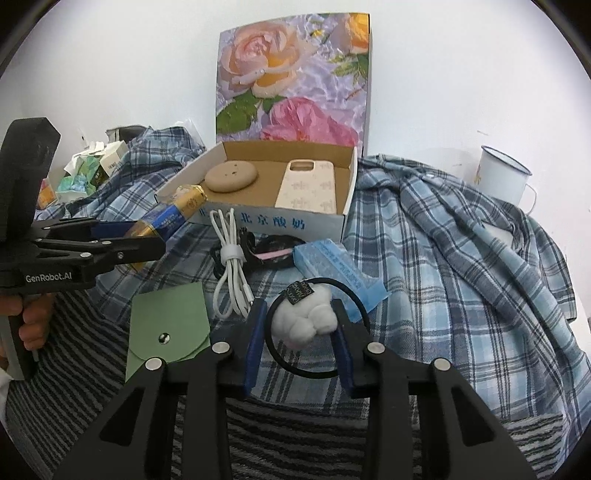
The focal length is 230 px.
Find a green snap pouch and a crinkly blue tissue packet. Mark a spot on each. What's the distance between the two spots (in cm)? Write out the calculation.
Green snap pouch: at (170, 321), depth ≈ 14.6 cm
Crinkly blue tissue packet: at (340, 270), depth ≈ 16.3 cm
Gap across the image ≈ 13.3 cm
Depth gap = 16.3 - 14.6 = 1.7 cm
Total distance = √(gap across the image² + depth gap²) = √(13.3² + 1.7²) = 13.4 cm
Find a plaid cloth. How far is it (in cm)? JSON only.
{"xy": [462, 259], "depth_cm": 18.0}
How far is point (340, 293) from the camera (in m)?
0.151
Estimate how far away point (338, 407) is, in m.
0.111
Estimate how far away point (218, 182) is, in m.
0.301
